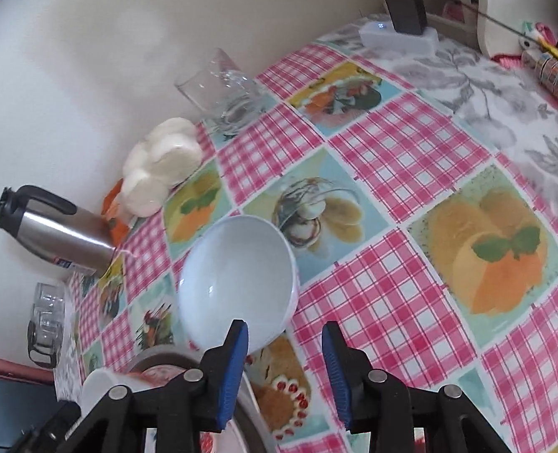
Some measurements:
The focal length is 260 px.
Please verify whether the lens is less than 0.1 metres from the white bowl seen at <235, 282>. Return JSON.
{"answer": false}
camera to the point at <454, 189> distance pls
Report lengths in meters. Return JSON.
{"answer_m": 0.181}
How far from the camera would you say the point at <476, 390> is, in meters? Return JSON.
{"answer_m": 0.114}
Could you check which is nearer to the camera, the point at <75, 153> or the point at <472, 97>? Return JSON.
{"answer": "point at <472, 97>"}
